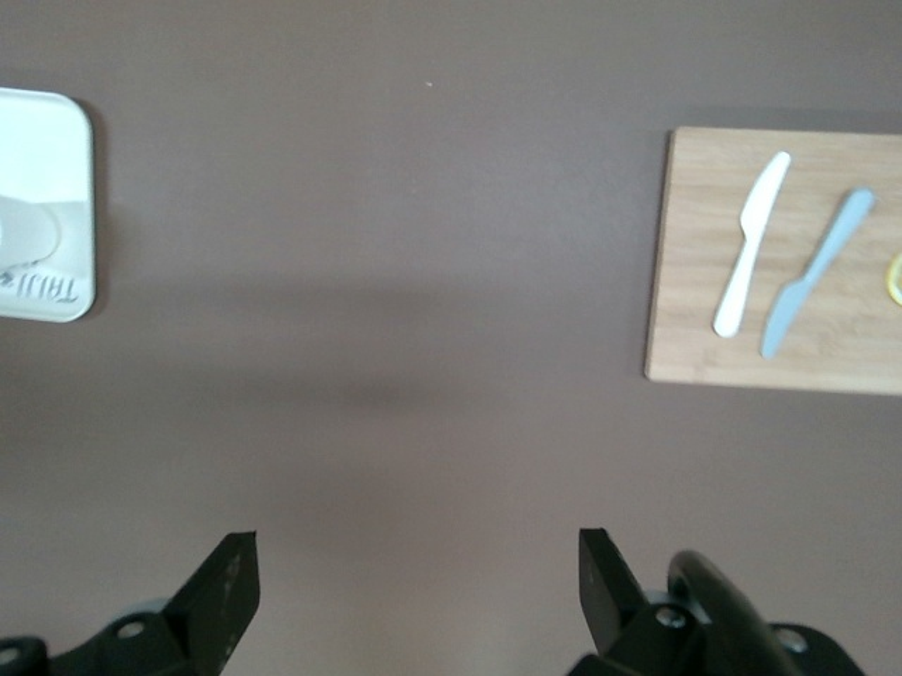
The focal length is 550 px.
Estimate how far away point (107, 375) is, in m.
0.573
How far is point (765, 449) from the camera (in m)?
0.555
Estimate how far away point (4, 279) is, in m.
0.556
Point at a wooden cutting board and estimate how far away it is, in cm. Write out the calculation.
Position in the image: (840, 345)
Endpoints: (773, 386), (784, 131)
Apparent size = √((784 - 773)² + (386 - 131)²) = 255 px
Actual size ≈ 24.1 cm
Depth = focal length · actual size / apparent size = 550 · 24.1 / 255 = 52.0 cm
